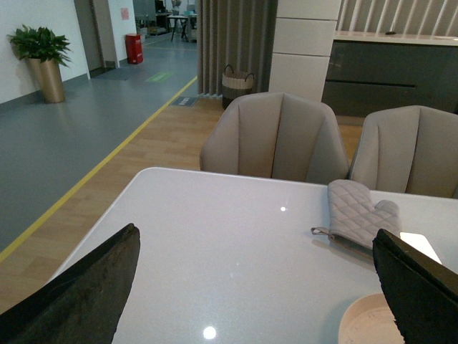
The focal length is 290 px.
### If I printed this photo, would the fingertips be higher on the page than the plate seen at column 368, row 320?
yes

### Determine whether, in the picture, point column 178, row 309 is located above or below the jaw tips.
below

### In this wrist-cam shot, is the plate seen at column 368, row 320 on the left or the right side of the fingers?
right

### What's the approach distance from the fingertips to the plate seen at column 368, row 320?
184 mm

